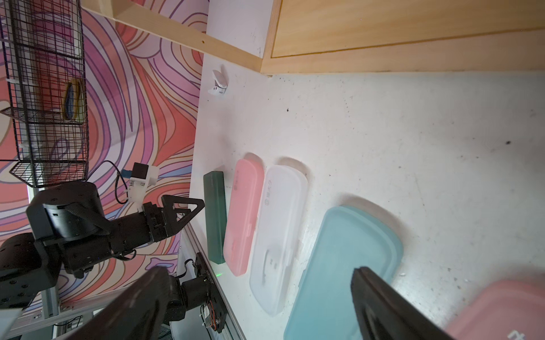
* **depth margin the spot at pixel (97, 121) over the spot at pixel (454, 103):** 14.9 inches
* **distance the spot at pixel (97, 121) to the spot at pixel (225, 18):** 16.8 inches
* **the spot at pixel (458, 117) observed depth:** 5.6 inches
* **the spot at pixel (322, 191) distance from lens:** 9.3 inches
* **the spot at pixel (481, 78) distance from lens:** 5.2 inches
* **the spot at pixel (225, 18) distance from viewpoint:** 18.1 inches
